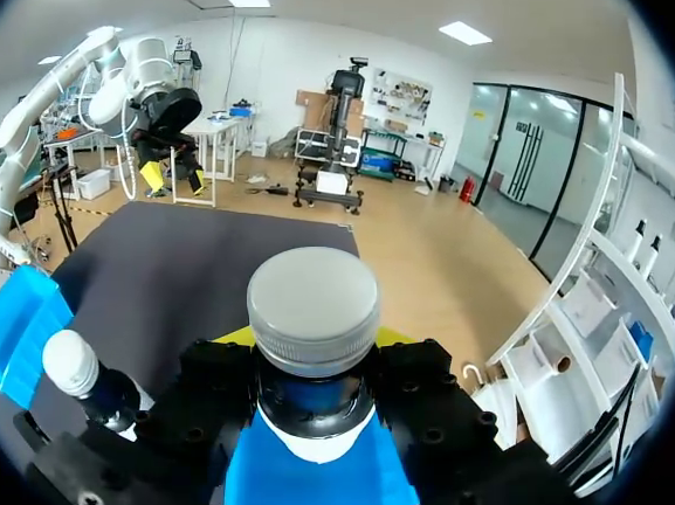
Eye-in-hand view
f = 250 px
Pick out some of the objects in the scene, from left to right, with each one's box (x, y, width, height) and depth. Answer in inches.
1. white table: [184, 116, 70, 66], 100.3 in
2. white plastic bin: [252, 140, 16, 18], 145.7 in
3. cardboard box: [296, 90, 68, 48], 136.0 in
4. cardboard box: [384, 119, 24, 14], 153.9 in
5. white table: [405, 137, 40, 45], 166.9 in
6. red fire extinguisher: [460, 177, 16, 26], 145.3 in

